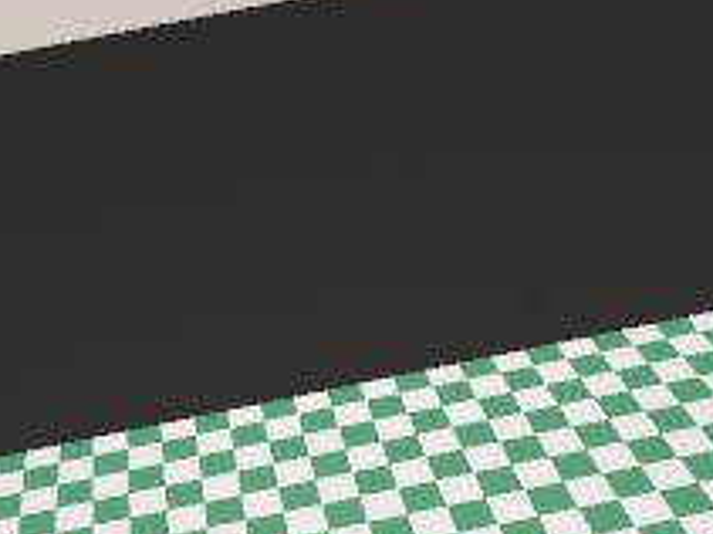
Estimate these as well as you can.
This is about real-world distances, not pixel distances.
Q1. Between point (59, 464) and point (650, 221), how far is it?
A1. 2.23 meters.

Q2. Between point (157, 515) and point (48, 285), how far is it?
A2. 2.27 meters.

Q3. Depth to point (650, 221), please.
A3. 2.55 meters.

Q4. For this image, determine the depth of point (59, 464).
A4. 0.48 meters.

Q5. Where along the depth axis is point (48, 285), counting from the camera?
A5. 2.61 meters.

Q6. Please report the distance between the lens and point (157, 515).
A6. 0.44 meters.

